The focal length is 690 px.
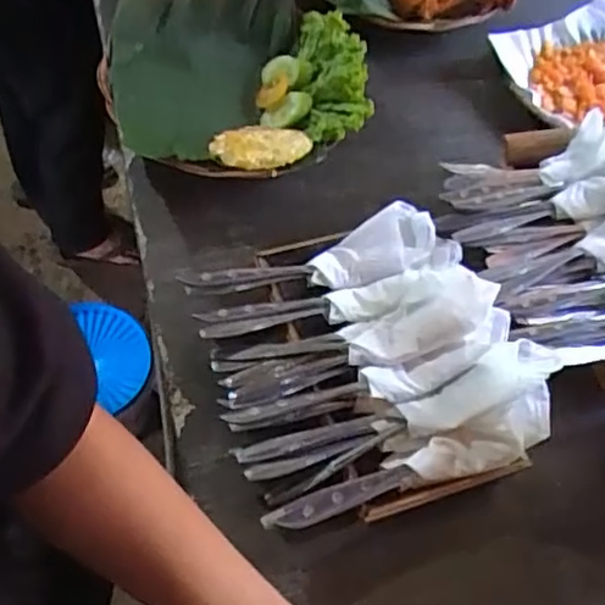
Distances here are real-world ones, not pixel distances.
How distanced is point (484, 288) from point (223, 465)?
9.03 inches

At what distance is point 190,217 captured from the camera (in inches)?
24.06

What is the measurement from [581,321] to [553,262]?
0.05 metres

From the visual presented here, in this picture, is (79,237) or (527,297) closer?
(527,297)

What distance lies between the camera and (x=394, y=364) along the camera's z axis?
1.669ft

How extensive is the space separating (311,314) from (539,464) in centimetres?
19.8

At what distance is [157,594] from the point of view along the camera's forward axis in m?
0.39

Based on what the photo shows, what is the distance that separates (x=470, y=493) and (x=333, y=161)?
13.20 inches

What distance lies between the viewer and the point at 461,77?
2.460ft

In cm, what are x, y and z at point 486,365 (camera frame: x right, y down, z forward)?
(13.0, 4.4, 49.5)

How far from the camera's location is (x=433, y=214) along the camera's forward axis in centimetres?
58.0

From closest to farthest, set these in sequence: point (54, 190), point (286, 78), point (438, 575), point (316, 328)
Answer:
1. point (438, 575)
2. point (316, 328)
3. point (286, 78)
4. point (54, 190)

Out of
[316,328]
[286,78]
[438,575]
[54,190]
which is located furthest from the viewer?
[54,190]

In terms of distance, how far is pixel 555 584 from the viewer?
18.62 inches

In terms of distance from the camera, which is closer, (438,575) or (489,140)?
(438,575)

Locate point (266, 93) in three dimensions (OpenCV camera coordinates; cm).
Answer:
(-3.6, -20.9, 68.2)

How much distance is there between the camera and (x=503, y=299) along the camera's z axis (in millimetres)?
531

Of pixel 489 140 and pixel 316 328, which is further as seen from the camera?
pixel 489 140

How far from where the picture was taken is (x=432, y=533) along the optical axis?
0.48 meters

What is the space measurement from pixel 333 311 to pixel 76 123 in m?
0.86

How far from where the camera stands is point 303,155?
59.9 cm

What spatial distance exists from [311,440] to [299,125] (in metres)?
0.31

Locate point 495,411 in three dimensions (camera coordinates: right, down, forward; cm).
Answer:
(13.0, 7.3, 47.2)
